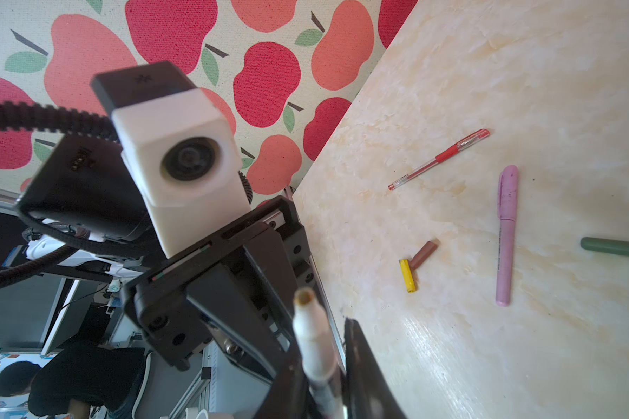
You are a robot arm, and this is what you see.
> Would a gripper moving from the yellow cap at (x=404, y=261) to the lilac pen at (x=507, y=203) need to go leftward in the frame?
no
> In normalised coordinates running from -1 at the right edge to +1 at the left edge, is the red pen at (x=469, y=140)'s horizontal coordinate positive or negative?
negative
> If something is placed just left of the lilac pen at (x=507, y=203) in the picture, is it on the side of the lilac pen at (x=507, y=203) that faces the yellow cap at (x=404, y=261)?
yes
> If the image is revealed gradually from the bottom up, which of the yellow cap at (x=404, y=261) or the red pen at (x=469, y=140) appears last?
the red pen
